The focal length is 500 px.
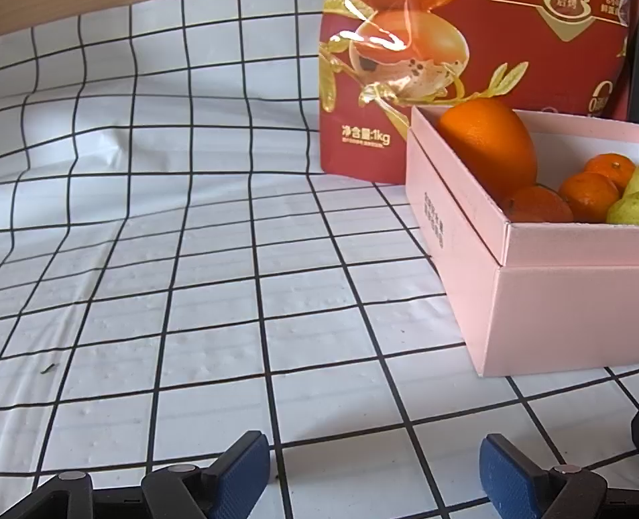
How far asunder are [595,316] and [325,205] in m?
0.217

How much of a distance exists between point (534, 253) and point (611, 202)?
155 millimetres

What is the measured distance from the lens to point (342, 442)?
0.552 feet

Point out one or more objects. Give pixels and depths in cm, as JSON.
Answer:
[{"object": "checked cloth", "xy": [102, 298], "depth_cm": 26.3}]

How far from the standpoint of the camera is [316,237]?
312 mm

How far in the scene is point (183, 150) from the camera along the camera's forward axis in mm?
374

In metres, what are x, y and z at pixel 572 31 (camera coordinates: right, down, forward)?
(0.178, -0.174, 0.308)

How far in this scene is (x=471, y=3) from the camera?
0.308 metres

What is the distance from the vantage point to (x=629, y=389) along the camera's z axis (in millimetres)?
178

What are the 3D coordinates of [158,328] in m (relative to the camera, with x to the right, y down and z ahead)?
(-0.079, 0.032, 0.235)

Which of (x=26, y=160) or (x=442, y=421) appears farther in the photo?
(x=26, y=160)

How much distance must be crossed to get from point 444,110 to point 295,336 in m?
0.194

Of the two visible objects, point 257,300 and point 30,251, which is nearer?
point 257,300

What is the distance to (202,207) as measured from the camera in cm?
36.7

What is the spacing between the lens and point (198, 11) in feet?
1.268

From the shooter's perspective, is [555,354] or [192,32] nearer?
[555,354]

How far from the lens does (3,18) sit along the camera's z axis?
354 mm

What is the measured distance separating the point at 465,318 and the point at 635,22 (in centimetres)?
30.4
